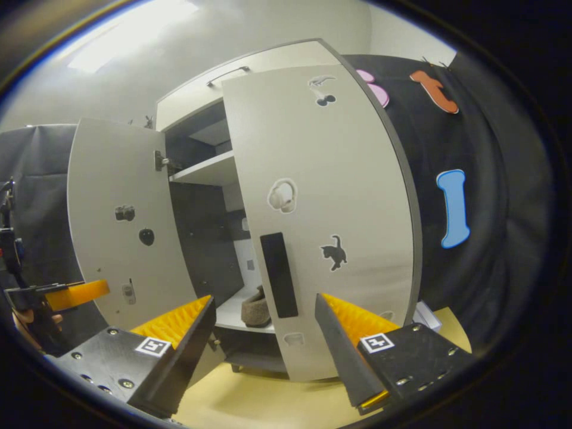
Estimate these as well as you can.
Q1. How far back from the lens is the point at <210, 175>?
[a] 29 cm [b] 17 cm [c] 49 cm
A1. c

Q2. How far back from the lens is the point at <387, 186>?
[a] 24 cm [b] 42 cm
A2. a

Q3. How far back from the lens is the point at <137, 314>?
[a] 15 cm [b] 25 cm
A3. b

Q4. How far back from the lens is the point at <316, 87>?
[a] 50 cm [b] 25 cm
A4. b

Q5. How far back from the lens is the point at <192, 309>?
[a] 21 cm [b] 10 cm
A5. b

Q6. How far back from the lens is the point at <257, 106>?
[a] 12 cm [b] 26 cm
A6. b

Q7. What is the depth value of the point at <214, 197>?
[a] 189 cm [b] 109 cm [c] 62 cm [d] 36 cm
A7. c

